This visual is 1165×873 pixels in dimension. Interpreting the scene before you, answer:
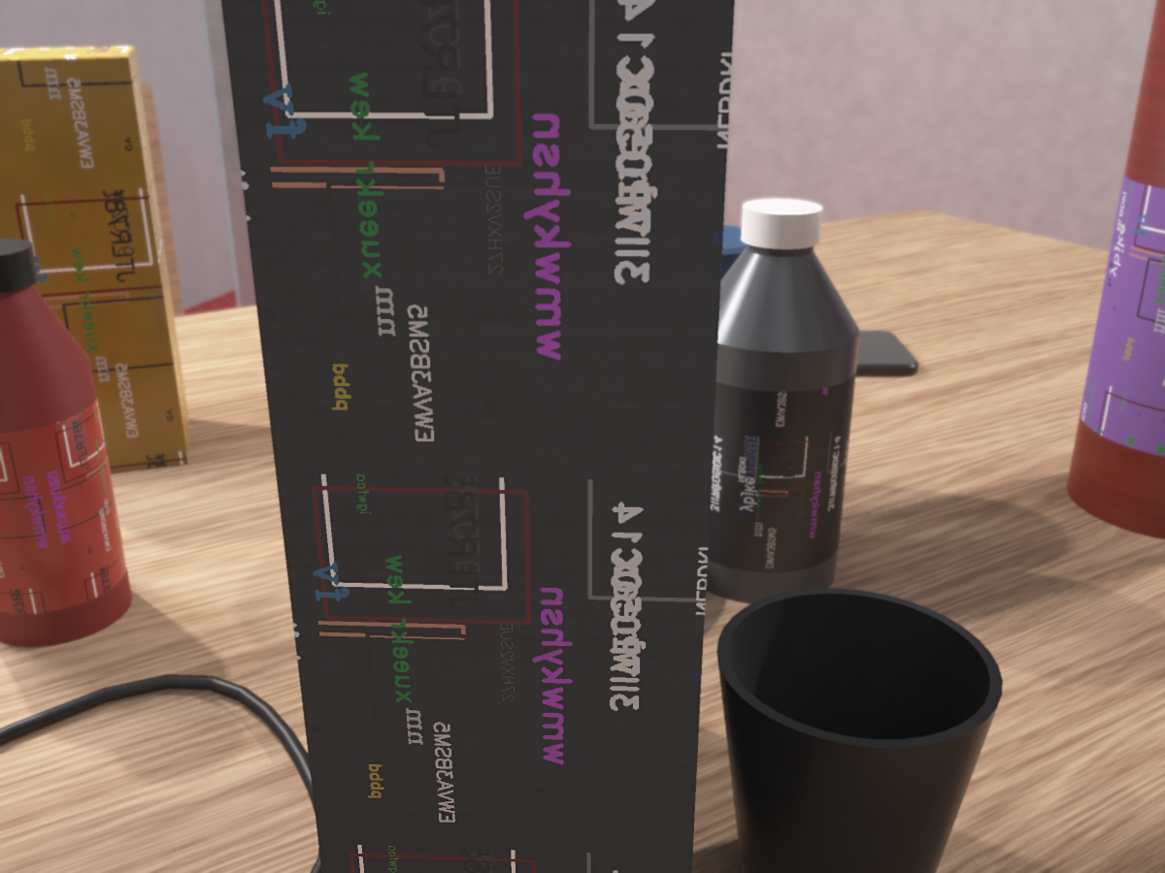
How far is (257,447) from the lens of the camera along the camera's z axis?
24.02 inches

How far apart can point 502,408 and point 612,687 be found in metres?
0.045

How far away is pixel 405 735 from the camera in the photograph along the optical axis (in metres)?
0.167

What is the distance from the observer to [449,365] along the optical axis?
144mm

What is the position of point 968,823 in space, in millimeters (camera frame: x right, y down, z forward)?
(118, 118, 344)

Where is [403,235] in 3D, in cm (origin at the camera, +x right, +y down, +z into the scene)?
(-2.2, -2.5, 13.8)

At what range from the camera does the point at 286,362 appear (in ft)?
0.476

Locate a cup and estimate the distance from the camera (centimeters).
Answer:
(850, 692), 32.9 centimeters

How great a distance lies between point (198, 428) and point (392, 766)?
19.90 inches

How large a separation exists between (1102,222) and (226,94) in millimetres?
2981

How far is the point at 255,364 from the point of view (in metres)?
0.737

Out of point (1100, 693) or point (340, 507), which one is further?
point (1100, 693)

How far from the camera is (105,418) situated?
567mm

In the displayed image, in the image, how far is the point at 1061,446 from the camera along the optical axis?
61.2cm

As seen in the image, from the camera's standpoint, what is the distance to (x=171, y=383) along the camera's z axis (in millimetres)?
570

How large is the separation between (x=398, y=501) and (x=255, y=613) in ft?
1.071

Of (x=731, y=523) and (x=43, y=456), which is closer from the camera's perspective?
(x=43, y=456)

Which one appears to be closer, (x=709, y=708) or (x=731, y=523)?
(x=709, y=708)
